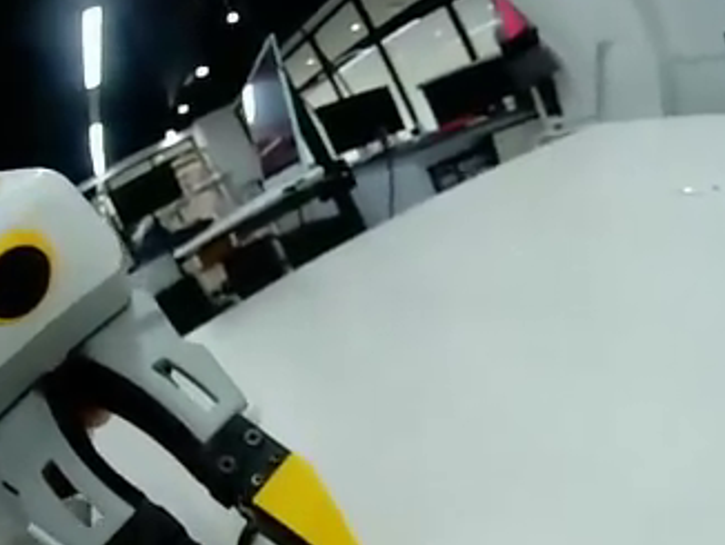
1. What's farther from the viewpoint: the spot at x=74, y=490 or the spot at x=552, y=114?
The spot at x=552, y=114
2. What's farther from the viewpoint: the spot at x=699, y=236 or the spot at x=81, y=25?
The spot at x=81, y=25
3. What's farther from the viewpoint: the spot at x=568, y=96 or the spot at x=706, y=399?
The spot at x=568, y=96
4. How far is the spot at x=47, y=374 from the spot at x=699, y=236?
Approx. 0.401 m
